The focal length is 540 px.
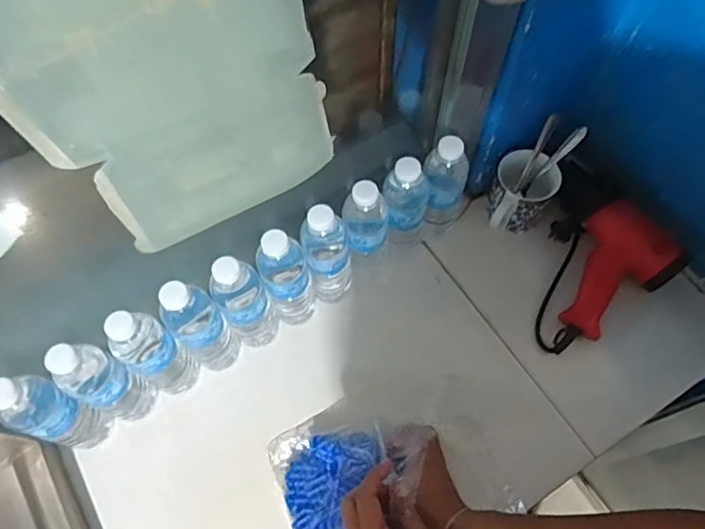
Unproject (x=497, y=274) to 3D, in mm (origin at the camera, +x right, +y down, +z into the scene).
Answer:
(217, 15, 799)

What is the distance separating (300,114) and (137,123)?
0.162 meters

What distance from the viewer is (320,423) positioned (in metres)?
0.713

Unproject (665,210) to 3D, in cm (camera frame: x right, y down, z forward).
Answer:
(45.4, -7.9, 77.6)

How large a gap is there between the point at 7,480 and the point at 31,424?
12.6 cm

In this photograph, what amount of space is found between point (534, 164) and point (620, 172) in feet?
0.439

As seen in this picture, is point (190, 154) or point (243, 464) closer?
point (190, 154)

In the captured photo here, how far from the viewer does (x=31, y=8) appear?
0.321 metres

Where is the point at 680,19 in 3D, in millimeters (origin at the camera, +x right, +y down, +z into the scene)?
(393, -293, 640)

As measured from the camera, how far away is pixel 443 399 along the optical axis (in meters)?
0.713

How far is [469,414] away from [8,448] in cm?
58.3

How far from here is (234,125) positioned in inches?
19.35

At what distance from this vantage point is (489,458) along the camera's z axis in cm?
69.9

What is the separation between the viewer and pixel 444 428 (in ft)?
2.285

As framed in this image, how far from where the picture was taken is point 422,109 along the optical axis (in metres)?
0.826

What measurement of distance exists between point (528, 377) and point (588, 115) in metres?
0.399

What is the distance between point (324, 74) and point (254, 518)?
2.210 feet

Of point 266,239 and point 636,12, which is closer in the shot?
point 266,239

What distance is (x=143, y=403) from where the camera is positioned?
0.715 meters

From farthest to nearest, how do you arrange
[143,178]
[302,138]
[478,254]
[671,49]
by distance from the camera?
1. [478,254]
2. [671,49]
3. [302,138]
4. [143,178]

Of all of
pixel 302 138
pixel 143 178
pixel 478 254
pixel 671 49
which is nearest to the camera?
pixel 143 178

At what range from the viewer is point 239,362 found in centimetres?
75.2
